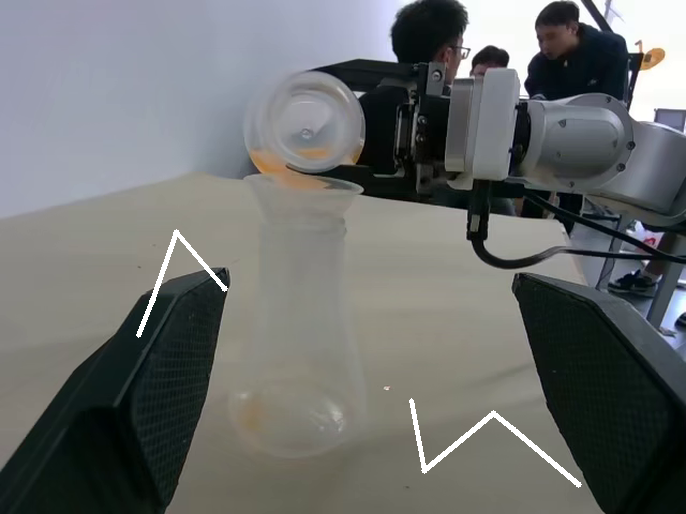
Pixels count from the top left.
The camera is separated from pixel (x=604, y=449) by 6.9 cm.
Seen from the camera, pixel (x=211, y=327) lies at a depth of 8.9 cm.
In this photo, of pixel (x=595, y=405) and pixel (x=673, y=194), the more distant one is pixel (x=673, y=194).
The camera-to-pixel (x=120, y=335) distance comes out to 6.6 cm.
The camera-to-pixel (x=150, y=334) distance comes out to 6.6 cm.
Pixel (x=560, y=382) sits 8.1 cm from the camera.
